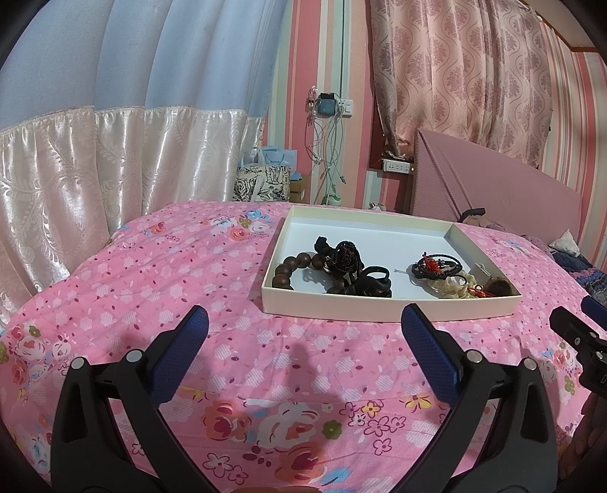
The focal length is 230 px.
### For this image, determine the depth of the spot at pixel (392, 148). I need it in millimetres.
Around 1069 mm.

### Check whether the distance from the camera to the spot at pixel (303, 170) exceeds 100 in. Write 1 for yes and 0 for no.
0

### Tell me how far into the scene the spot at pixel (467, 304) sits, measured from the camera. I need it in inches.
Approximately 7.8 in.

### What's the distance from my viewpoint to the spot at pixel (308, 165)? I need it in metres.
Roughly 1.162 m from the viewpoint.

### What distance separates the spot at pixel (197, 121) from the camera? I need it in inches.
Looks like 20.5 in.

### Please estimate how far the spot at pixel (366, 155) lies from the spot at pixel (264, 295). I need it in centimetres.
It comes to 108.5 cm.

